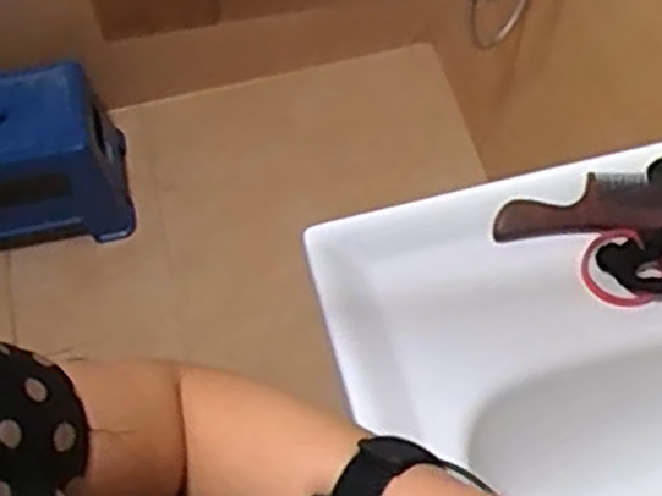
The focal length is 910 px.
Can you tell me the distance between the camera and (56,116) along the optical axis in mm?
1569

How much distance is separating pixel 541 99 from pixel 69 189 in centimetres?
81.0

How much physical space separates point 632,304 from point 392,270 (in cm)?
19.7

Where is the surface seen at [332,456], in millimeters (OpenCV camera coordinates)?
(0, 86, 375)

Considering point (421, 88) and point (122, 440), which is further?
point (421, 88)

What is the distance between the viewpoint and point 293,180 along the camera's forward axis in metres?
1.74

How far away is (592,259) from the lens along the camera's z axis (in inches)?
29.81

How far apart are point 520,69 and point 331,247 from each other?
85.1 cm

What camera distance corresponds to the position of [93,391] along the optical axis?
361mm

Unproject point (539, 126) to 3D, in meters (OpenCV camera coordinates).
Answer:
(0.325, -0.190, 1.430)

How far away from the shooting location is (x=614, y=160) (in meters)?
0.79

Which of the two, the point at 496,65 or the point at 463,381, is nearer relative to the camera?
the point at 463,381

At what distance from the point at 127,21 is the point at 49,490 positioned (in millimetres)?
241

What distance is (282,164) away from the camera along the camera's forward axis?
176.9 cm

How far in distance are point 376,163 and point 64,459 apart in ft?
4.82

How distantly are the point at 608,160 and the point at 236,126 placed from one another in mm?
1125

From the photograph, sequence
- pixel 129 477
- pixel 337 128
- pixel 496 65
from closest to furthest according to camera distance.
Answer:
pixel 129 477 < pixel 496 65 < pixel 337 128

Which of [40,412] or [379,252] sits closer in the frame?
[40,412]

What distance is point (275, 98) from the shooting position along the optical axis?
1.85 metres

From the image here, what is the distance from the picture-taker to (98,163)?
1.64m

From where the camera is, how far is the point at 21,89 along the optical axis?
62.22 inches

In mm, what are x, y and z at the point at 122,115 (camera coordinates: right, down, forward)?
(-427, -273, 1855)

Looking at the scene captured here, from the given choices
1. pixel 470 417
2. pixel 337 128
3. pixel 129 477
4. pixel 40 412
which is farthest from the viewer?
pixel 337 128
